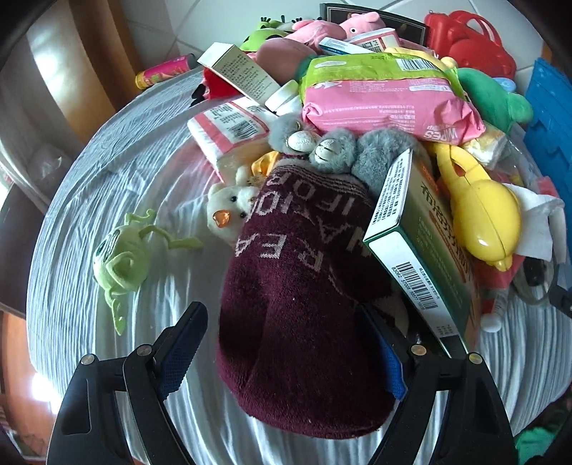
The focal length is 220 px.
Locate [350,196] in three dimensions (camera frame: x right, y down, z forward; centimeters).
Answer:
(4.2, -3.0, 13.0)

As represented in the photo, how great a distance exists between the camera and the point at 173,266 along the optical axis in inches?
7.41

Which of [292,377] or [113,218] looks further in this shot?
[113,218]

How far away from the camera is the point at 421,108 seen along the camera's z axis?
104mm

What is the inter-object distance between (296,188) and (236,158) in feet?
0.291

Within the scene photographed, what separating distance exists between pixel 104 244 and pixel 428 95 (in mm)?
284

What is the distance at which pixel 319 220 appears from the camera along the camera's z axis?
0.123 m

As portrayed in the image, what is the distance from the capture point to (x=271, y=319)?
92 mm

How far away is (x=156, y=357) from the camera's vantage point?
0.214 ft

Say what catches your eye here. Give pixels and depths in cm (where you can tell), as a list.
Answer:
- maroon knit sock [296,293]: 9.5 cm
- green box [418,258]: 7.9 cm
- small green one-eyed plush [121,258]: 13.8 cm
- grey cloth [89,171]

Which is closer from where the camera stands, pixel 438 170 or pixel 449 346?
pixel 449 346

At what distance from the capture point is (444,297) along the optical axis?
3.32 inches

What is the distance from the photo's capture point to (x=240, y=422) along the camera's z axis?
0.412ft

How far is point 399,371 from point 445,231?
84 millimetres

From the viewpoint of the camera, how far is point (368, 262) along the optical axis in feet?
0.366

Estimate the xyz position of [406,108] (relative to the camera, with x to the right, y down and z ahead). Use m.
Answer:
(0.083, -0.090, 0.109)

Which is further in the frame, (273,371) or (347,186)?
(347,186)

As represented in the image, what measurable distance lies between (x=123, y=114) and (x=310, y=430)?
2.287 feet
